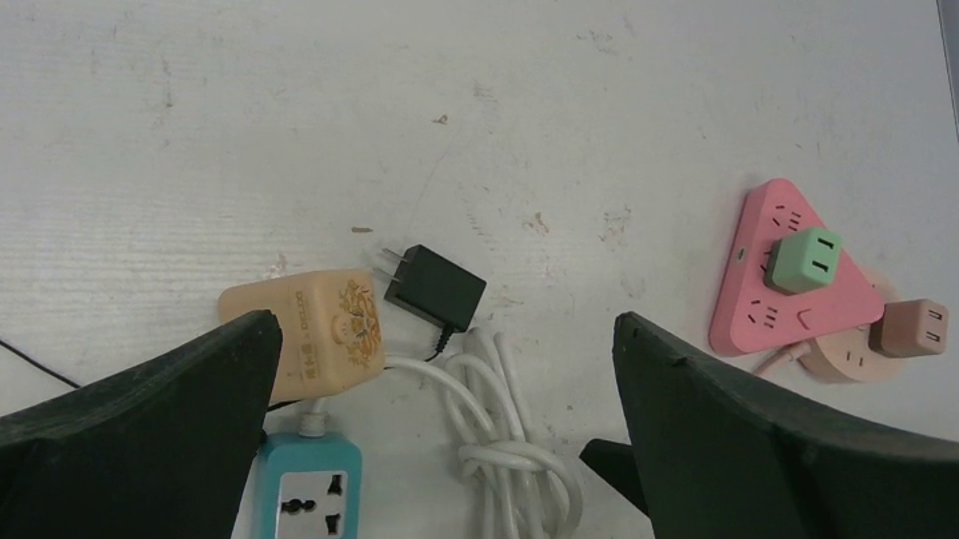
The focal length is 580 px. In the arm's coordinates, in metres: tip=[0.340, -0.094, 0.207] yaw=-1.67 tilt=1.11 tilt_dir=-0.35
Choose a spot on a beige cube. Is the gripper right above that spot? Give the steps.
Beige cube: pixel (324, 327)
Where the gripper would land: (333, 333)
Offset right in the image ≈ -0.004 m
Offset up in the image ≈ 0.003 m
Image right, in the arm's axes = (cos(yaw), sin(yaw)) = (cos(-1.67), sin(-1.67)) = (-0.099, -0.995)
Image up, in the arm's axes = (-sin(yaw), cos(yaw)) = (0.995, -0.099)
Move = offset right * image right + offset up * image up = -0.004 * (-0.099, -0.995) + 0.003 * (0.995, -0.099) = (0.003, 0.004) m
Goal = tip + move = (0.340, -0.094) + (0.003, 0.004) = (0.343, -0.090) m
Length of the move = sqrt(0.003^2 + 0.004^2) = 0.005 m
Lined up (within 0.02 m)? 0.005 < 0.02, so yes
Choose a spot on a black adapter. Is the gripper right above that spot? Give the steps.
Black adapter: pixel (435, 287)
Where the gripper would land: (333, 333)
Offset right in the image ≈ 0.069 m
Offset up in the image ≈ 0.029 m
Image right, in the arm's axes = (cos(yaw), sin(yaw)) = (cos(-1.67), sin(-1.67)) = (-0.099, -0.995)
Image up, in the arm's axes = (-sin(yaw), cos(yaw)) = (0.995, -0.099)
Move = offset right * image right + offset up * image up = 0.069 * (-0.099, -0.995) + 0.029 * (0.995, -0.099) = (0.022, -0.072) m
Goal = tip + move = (0.340, -0.094) + (0.022, -0.072) = (0.362, -0.166) m
Length of the move = sqrt(0.022^2 + (-0.072)^2) = 0.075 m
Lined up (within 0.02 m)? 0.075 >= 0.02, so no
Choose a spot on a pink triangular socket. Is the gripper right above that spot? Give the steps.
Pink triangular socket: pixel (756, 291)
Where the gripper would land: (333, 333)
Offset right in the image ≈ 0.331 m
Offset up in the image ≈ 0.040 m
Image right, in the arm's axes = (cos(yaw), sin(yaw)) = (cos(-1.67), sin(-1.67)) = (-0.099, -0.995)
Image up, in the arm's axes = (-sin(yaw), cos(yaw)) = (0.995, -0.099)
Move = offset right * image right + offset up * image up = 0.331 * (-0.099, -0.995) + 0.040 * (0.995, -0.099) = (0.007, -0.333) m
Goal = tip + move = (0.340, -0.094) + (0.007, -0.333) = (0.347, -0.427) m
Length of the move = sqrt(0.007^2 + (-0.333)^2) = 0.333 m
Lined up (within 0.02 m)? 0.333 >= 0.02, so no
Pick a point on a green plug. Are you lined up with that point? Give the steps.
Green plug: pixel (803, 260)
Where the gripper would land: (333, 333)
Offset right in the image ≈ 0.325 m
Offset up in the image ≈ 0.056 m
Image right, in the arm's axes = (cos(yaw), sin(yaw)) = (cos(-1.67), sin(-1.67)) = (-0.099, -0.995)
Image up, in the arm's axes = (-sin(yaw), cos(yaw)) = (0.995, -0.099)
Move = offset right * image right + offset up * image up = 0.325 * (-0.099, -0.995) + 0.056 * (0.995, -0.099) = (0.024, -0.329) m
Goal = tip + move = (0.340, -0.094) + (0.024, -0.329) = (0.364, -0.423) m
Length of the move = sqrt(0.024^2 + (-0.329)^2) = 0.330 m
Lined up (within 0.02 m)? 0.330 >= 0.02, so no
